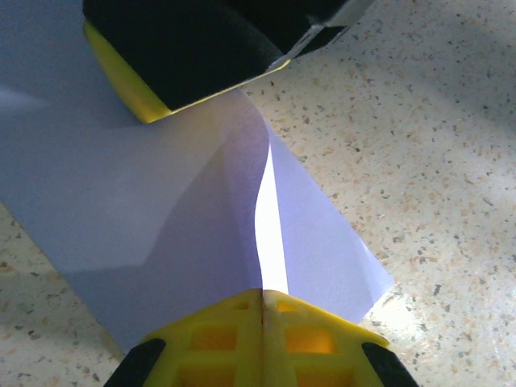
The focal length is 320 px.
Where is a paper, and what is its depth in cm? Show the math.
Pixel: (187, 210)
Edges: (53, 264), (251, 104)
Apparent span = √((251 − 53)² + (264 − 104)²) = 255 px
Real span ≈ 9.8 cm
Depth = focal length × real span / apparent span = 320 × 9.8 / 255 = 12.3 cm
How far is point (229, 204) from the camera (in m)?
0.13
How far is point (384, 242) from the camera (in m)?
0.14
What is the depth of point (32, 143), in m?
0.12
